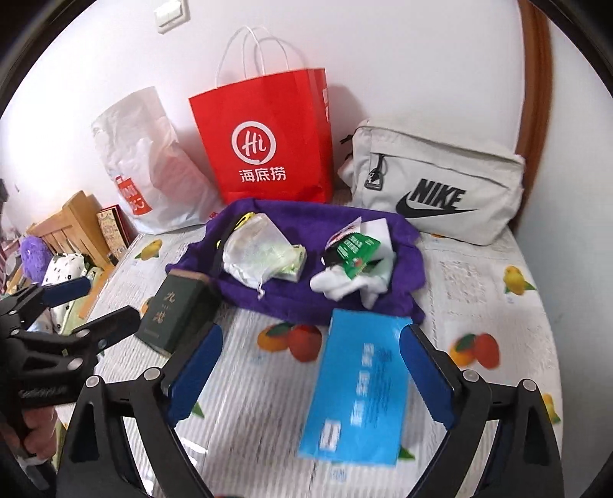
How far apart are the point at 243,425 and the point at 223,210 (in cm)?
37.9

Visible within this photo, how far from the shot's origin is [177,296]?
0.899 ft

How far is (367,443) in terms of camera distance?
0.490ft

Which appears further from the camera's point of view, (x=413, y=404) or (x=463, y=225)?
(x=463, y=225)

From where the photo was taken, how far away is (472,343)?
0.798ft

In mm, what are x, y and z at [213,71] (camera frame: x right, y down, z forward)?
(-215, -414, 359)

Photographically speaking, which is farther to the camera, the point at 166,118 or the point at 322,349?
the point at 166,118

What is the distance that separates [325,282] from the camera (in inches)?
10.61

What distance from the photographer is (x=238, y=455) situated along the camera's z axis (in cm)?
18.7

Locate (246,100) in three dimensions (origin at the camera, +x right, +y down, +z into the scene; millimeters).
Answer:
(-106, -260, 309)

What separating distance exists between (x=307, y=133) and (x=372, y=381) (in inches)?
13.95

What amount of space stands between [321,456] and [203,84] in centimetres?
65.9

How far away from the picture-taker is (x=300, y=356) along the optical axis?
272 mm

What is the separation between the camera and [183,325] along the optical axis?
9.98 inches

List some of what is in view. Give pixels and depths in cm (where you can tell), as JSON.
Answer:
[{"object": "cream Nike pouch", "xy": [441, 184], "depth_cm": 32.5}, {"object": "green card", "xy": [356, 249], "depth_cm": 30.0}, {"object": "blue packet", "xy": [356, 387], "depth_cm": 18.5}, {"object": "mesh drawstring pouch", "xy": [257, 253]}, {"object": "purple cloth", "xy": [307, 284]}]

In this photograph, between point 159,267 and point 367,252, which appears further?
point 159,267

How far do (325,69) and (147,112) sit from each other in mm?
348

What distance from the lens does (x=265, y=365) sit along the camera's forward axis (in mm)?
267
